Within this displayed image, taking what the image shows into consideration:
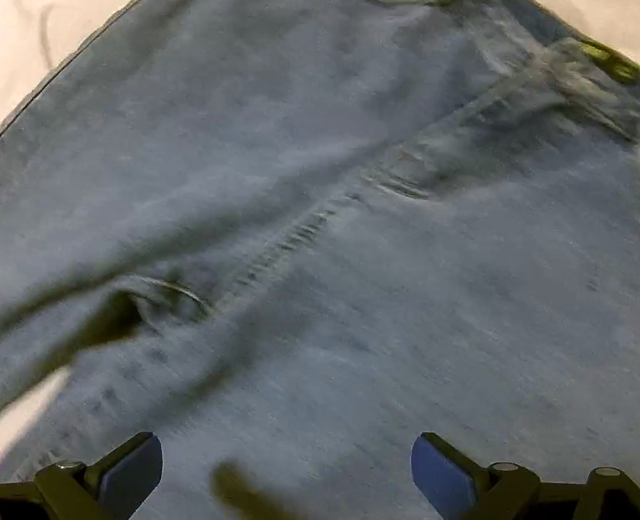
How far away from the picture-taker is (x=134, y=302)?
0.222m

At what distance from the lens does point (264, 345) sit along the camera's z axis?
20.1cm

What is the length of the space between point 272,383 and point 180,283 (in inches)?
2.70

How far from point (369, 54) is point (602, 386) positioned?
0.214m

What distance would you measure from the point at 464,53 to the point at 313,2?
0.099 m

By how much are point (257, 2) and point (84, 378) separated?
9.84 inches

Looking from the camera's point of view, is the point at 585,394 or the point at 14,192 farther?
the point at 14,192

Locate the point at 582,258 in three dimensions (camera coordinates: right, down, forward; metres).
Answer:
(0.115, -0.005, 0.184)

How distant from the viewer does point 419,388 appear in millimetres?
182

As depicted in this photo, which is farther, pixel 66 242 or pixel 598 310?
pixel 66 242

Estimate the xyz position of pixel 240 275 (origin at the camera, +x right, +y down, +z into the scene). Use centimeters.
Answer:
(-3.7, 0.7, 21.7)

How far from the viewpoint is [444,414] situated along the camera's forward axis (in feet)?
0.578

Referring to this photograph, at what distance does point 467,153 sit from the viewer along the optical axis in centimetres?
22.3

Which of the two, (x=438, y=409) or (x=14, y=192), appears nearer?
(x=438, y=409)

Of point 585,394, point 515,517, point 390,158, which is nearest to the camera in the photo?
point 515,517

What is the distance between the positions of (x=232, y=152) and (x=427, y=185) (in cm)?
10.5

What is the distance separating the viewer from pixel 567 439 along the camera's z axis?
0.162m

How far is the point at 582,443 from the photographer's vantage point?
0.523 ft

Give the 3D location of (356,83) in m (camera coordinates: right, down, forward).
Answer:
(0.022, -0.101, 0.256)

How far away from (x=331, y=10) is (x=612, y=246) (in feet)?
0.694

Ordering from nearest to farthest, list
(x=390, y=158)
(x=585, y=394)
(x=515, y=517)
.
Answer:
(x=515, y=517) → (x=585, y=394) → (x=390, y=158)

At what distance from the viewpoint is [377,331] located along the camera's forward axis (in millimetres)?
194

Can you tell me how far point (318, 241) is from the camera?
217 millimetres
